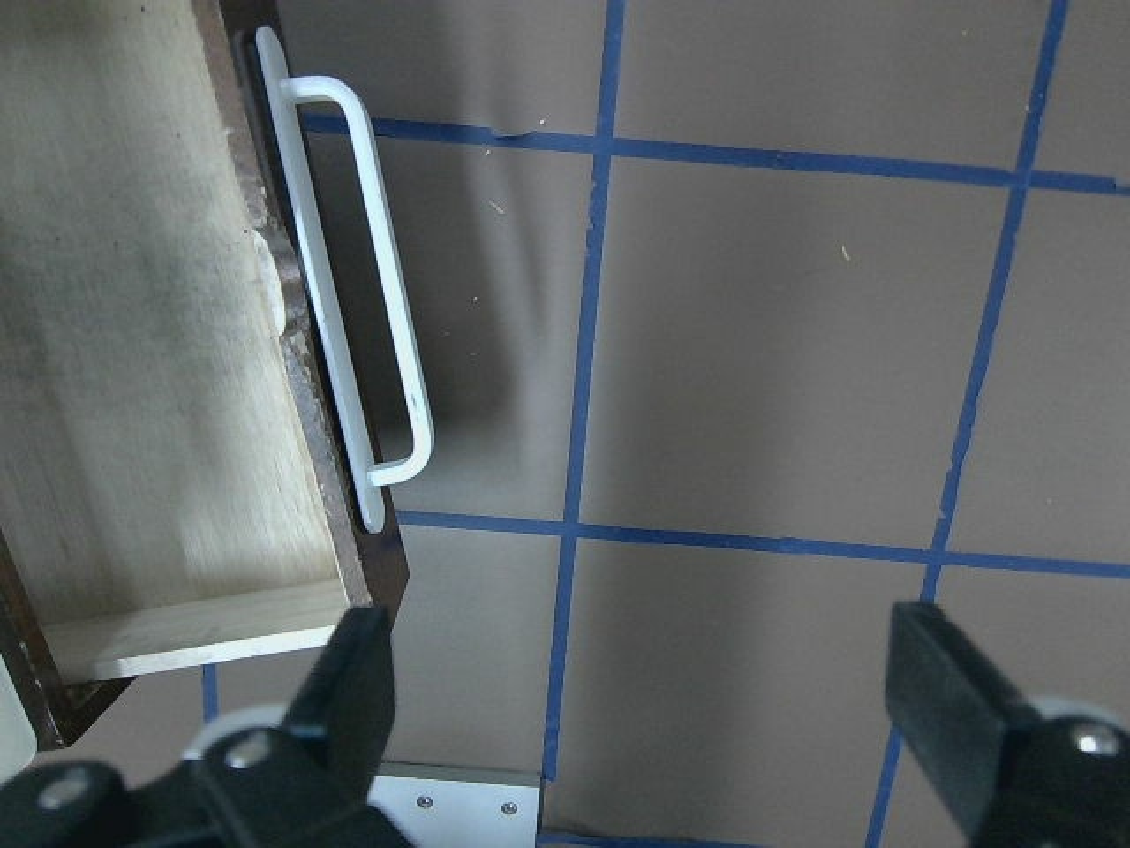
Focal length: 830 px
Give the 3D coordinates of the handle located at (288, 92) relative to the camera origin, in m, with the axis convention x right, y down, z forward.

(-0.110, -0.125, 0.313)

